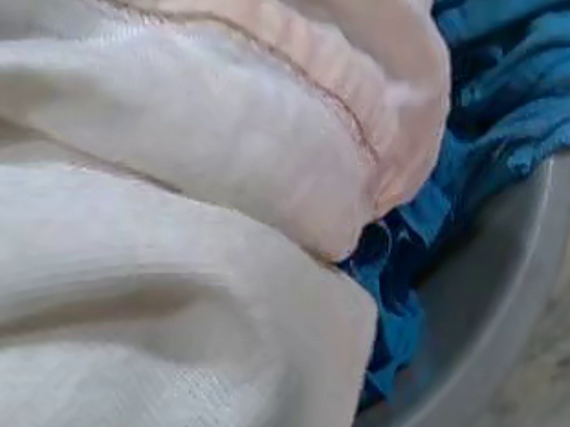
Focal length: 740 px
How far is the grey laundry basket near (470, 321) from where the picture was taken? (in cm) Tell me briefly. It's 21.4 centimeters away.
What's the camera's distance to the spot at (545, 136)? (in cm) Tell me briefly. It's about 23.1 centimeters away.
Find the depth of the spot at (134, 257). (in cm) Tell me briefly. The spot at (134, 257) sits about 8.7 centimeters away.
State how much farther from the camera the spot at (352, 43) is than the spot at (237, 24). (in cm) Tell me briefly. It's 2.1 centimeters deeper.
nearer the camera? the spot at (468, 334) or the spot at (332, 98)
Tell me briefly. The spot at (332, 98) is closer to the camera.
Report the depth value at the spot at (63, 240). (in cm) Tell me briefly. Estimated at 8.3 centimeters.
